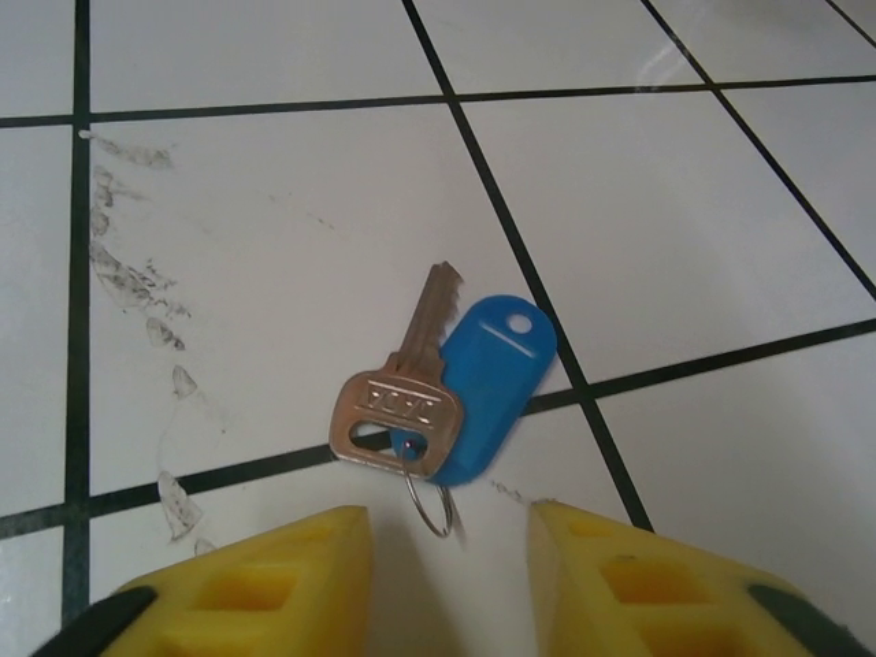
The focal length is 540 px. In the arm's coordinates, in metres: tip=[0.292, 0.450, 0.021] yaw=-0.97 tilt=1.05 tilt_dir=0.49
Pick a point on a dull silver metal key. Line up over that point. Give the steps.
Dull silver metal key: pixel (393, 398)
Spot straight below the gripper: (441, 543)
Offset right in the picture ≈ -0.010 m
Offset up in the picture ≈ 0.026 m
Picture right, in the arm's axes = (cos(yaw), sin(yaw)) = (cos(-0.97), sin(-0.97)) = (0.565, -0.825)
Picture up, in the arm's axes = (-sin(yaw), cos(yaw)) = (0.825, 0.565)
Move = offset right × picture right + offset up × picture up = -0.010 × (0.565, -0.825) + 0.026 × (0.825, 0.565) = (0.016, 0.023) m
Target = tip + move = (0.292, 0.450) + (0.016, 0.023) = (0.308, 0.473) m
Distance to move = √(0.016² + 0.023²) = 0.028 m
Already lined up (within 0.02 m)? 0.028 ≥ 0.02, so no
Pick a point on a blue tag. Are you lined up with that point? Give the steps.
Blue tag: pixel (486, 382)
Spot straight below the gripper: (441, 543)
Offset right in the picture ≈ 0.010 m
Offset up in the picture ≈ 0.032 m
Picture right, in the arm's axes = (cos(yaw), sin(yaw)) = (cos(-0.97), sin(-0.97)) = (0.565, -0.825)
Picture up, in the arm's axes = (-sin(yaw), cos(yaw)) = (0.825, 0.565)
Move = offset right × picture right + offset up × picture up = 0.010 × (0.565, -0.825) + 0.032 × (0.825, 0.565) = (0.032, 0.010) m
Target = tip + move = (0.292, 0.450) + (0.032, 0.010) = (0.324, 0.460) m
Distance to move = √(0.032² + 0.010²) = 0.034 m
Lined up (within 0.02 m)? 0.034 ≥ 0.02, so no
